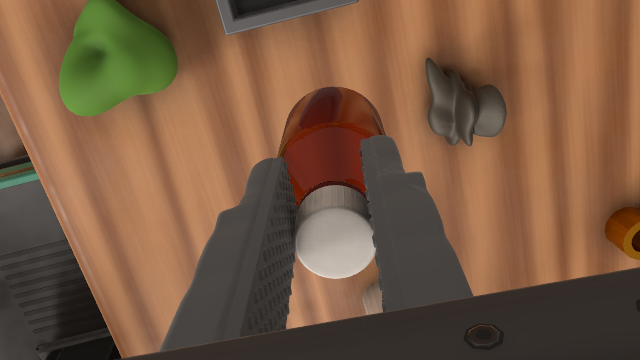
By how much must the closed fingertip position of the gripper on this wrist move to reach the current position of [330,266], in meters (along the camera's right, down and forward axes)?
(0.000, 0.027, -0.019)

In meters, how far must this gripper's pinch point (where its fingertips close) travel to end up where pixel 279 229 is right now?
0.040

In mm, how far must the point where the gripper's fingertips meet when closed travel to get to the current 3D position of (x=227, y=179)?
304

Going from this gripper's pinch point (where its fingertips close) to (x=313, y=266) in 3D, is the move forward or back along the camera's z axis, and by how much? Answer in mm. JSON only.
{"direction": "back", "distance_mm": 19}

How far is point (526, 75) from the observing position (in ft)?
1.532

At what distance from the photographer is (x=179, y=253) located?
49.9 centimetres

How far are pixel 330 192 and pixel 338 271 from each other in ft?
0.081

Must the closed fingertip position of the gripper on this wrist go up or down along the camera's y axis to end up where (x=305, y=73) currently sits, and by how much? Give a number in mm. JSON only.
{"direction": "up", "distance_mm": 89}

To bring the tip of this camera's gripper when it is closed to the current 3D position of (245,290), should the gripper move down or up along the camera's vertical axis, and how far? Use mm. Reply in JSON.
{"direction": "down", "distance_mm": 23}

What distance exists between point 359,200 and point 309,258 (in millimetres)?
24

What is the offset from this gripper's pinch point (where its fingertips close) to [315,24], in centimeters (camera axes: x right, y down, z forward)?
(-0.7, -12.7, 25.2)

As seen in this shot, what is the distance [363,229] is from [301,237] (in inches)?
0.75

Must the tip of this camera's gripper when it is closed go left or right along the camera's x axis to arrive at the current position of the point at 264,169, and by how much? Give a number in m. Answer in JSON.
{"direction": "left", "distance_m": 0.021}

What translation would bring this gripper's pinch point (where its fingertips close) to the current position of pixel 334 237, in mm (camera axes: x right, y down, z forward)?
(1, 18, -23)

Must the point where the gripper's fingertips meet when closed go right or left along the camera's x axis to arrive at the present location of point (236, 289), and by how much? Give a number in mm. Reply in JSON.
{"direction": "left", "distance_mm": 20}

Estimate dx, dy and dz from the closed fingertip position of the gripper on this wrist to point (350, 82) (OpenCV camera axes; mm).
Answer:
(23, -83, 271)

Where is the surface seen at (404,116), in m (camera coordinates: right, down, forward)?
(0.074, -0.056, 0.471)

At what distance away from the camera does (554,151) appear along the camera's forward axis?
0.494m

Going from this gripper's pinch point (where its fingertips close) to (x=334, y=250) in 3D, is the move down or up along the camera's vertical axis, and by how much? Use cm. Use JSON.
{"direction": "down", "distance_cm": 2.2}

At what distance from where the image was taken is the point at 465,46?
0.454 m
